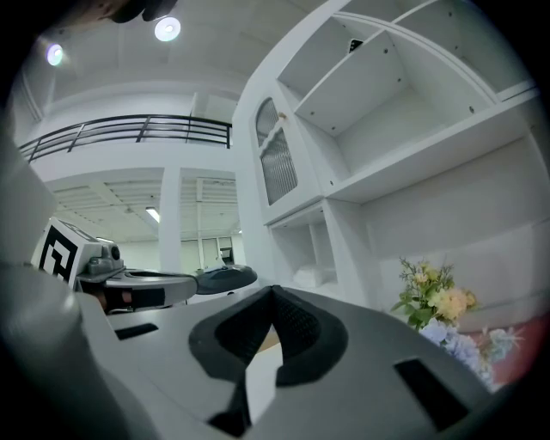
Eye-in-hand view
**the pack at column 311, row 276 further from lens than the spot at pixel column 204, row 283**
no

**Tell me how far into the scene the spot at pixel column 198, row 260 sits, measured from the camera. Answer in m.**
4.636m

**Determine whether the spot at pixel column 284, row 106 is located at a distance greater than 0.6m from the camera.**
no

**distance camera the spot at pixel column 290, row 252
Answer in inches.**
20.9in

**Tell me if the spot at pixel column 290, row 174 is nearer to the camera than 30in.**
yes

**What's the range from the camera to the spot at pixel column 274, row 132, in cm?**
43.6cm

